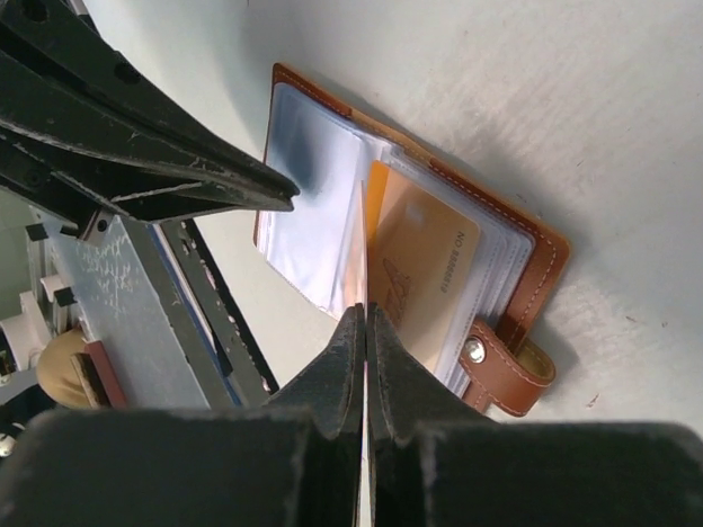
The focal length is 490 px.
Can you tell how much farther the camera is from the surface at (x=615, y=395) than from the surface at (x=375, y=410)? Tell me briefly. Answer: 0.071 m behind.
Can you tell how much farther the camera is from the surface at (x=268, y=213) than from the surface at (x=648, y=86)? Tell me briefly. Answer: 0.138 m behind.
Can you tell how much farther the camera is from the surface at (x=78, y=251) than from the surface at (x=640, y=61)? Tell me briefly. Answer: 0.550 m behind.
